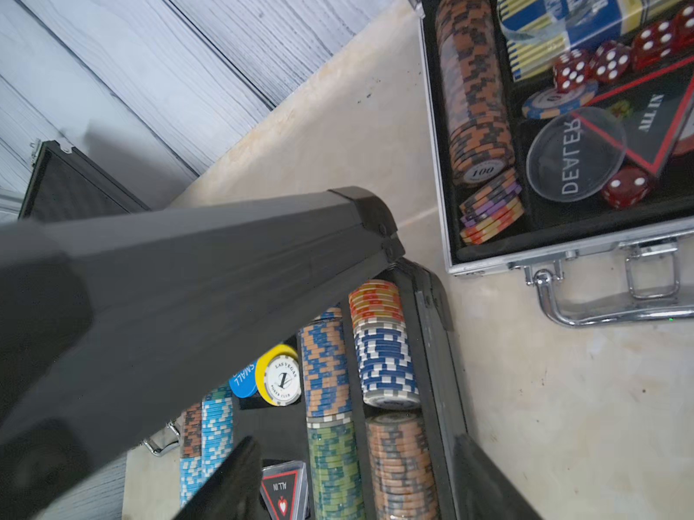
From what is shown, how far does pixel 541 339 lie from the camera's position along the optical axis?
17.9 centimetres

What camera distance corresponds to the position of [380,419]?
17.5 cm

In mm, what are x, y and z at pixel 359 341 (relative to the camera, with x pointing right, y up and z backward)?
(9, -50, -189)

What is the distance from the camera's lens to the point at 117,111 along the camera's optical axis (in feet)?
1.504

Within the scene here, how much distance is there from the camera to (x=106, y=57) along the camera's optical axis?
0.406m

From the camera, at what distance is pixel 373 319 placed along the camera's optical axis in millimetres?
184

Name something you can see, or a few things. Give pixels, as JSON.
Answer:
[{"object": "lid", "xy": [200, 280]}]

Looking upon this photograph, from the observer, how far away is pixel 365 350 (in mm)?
184

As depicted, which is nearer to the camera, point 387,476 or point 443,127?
point 387,476

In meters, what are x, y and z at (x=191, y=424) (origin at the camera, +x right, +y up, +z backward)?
(-0.161, -0.160, -0.305)

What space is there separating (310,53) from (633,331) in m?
0.409

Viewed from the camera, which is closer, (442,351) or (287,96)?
(442,351)

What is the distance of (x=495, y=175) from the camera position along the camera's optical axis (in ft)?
0.614

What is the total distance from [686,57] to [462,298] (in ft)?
0.551

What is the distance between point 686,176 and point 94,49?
0.595 metres

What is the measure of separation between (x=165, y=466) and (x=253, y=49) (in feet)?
1.948

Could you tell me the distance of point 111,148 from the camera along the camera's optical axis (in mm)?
513

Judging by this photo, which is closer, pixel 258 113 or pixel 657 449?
pixel 657 449
